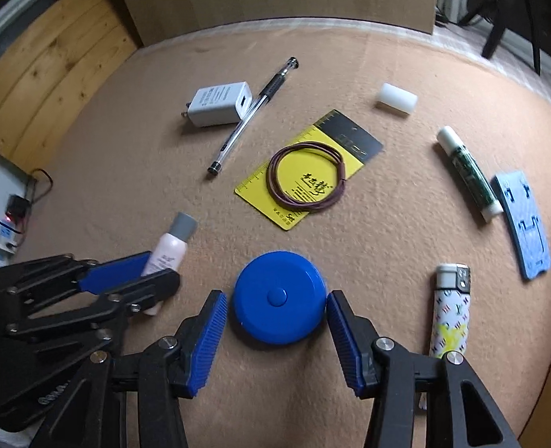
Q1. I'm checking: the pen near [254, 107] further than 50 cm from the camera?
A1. No.

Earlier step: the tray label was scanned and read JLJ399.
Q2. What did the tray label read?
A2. JLJ399

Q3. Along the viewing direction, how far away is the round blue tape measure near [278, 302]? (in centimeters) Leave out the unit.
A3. 11.8

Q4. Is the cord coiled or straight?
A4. The cord is coiled into a loop.

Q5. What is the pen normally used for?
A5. Writing

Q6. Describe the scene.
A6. Black robotic grippers with blue parts reach over a brown work surface, with a round blue object between two of the fingertips. Small items are spread around it, including a pen, a white charger, a coiled cord on a yellow and black card, and a patterned lighter. A wooden panel is visible in the top left corner.

